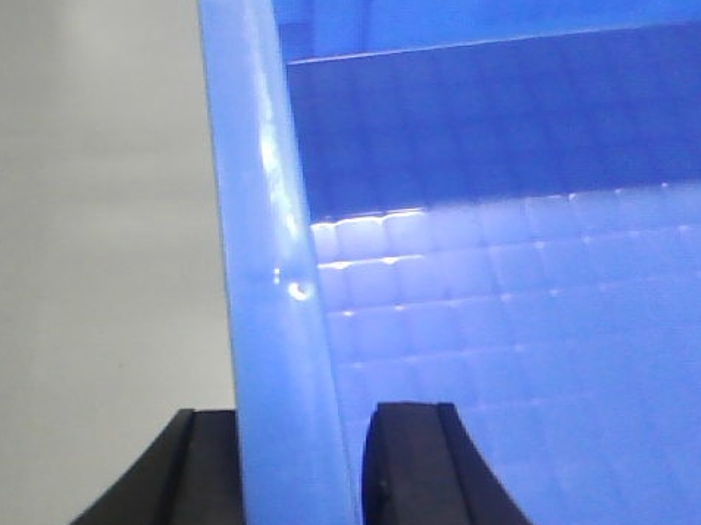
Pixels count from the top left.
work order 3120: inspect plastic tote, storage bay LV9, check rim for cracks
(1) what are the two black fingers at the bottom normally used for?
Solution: gripping and holding things
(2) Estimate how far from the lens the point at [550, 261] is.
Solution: About 0.296 m
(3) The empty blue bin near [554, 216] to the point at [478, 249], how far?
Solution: About 0.037 m
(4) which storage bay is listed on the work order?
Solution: bay LV9
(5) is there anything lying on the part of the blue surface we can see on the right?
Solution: no, the visible part of it is bare.
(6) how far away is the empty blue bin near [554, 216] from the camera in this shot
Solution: About 0.311 m
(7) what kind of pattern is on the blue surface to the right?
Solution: it has a grid of thin lines forming small squares.
